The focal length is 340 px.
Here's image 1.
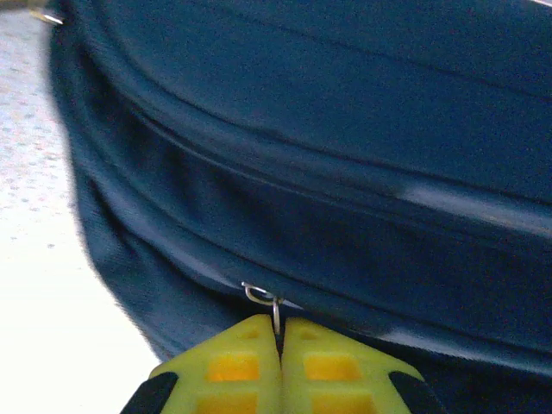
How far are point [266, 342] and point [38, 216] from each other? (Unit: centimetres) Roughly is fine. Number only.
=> 22
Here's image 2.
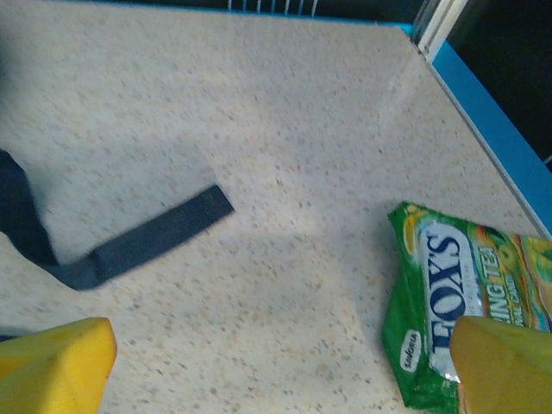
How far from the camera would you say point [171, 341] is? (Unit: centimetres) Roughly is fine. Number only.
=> 19
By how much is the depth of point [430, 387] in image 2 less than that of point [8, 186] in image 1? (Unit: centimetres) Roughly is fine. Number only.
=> 4
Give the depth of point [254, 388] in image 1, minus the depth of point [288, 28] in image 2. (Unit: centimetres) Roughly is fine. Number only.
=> -34
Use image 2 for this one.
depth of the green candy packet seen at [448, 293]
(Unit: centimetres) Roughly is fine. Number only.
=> 20
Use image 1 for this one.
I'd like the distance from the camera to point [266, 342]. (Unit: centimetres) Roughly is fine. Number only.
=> 7
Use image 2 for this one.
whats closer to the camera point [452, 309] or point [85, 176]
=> point [452, 309]
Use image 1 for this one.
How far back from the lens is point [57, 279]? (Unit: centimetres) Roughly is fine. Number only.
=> 21
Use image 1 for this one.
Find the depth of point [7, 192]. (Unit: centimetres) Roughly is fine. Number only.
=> 23
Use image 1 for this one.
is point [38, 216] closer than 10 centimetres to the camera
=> No
